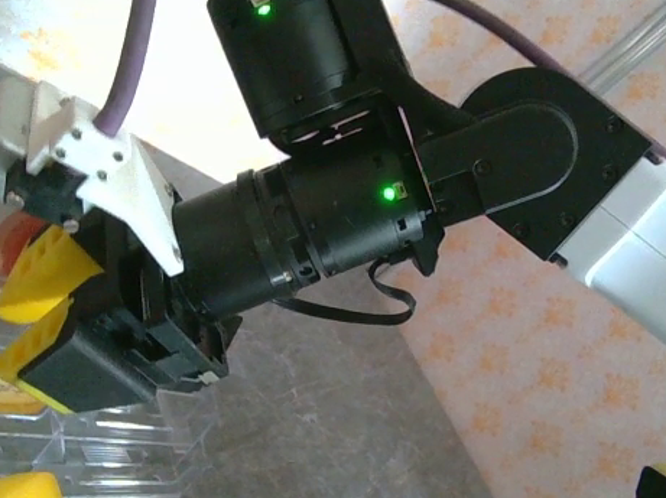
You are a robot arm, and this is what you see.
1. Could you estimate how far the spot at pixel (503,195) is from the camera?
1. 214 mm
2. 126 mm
1. 214 mm
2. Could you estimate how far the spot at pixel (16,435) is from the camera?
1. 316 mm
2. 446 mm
1. 316 mm
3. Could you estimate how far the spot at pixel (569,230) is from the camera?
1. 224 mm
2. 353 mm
1. 224 mm
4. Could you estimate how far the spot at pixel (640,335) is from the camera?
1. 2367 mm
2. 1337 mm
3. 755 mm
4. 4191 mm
3. 755 mm
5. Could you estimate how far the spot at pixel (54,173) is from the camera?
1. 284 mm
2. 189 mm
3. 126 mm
2. 189 mm
